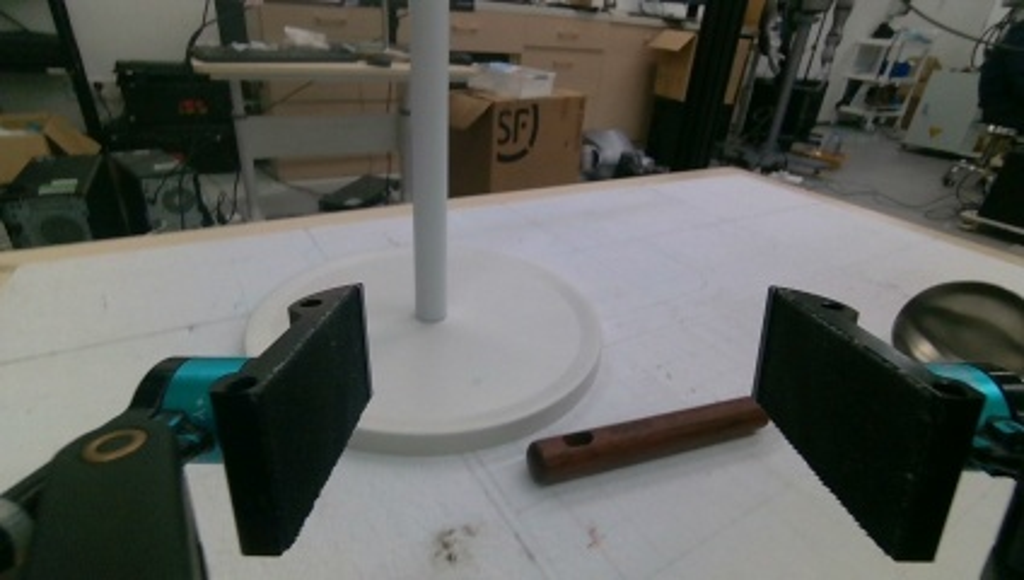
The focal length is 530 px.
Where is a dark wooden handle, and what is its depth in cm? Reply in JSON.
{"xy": [588, 453], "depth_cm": 22.9}
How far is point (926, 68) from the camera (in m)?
4.466
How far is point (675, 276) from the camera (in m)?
0.429
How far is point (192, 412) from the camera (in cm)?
7.1
